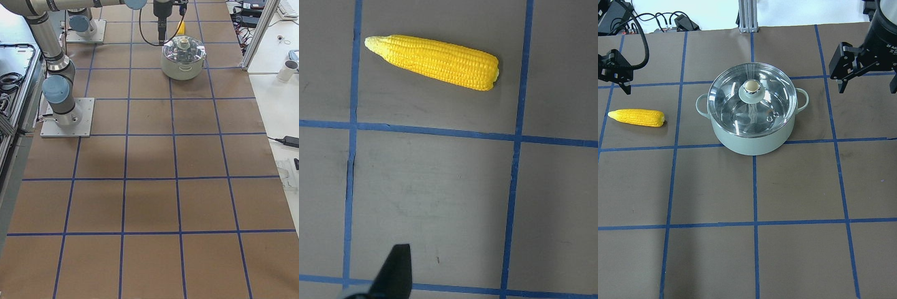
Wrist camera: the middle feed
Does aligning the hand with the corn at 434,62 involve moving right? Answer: No.
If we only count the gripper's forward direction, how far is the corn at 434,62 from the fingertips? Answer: 26cm along the approach axis.
